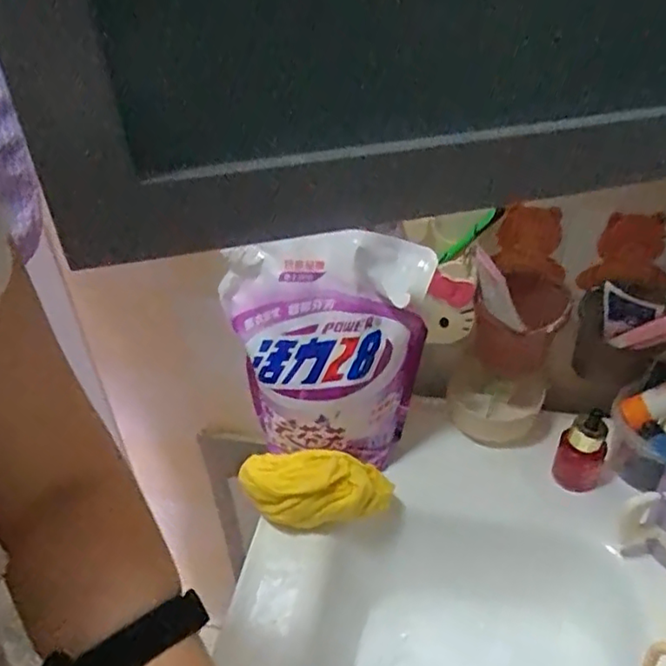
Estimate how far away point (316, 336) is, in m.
0.570
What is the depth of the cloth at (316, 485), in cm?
60.8
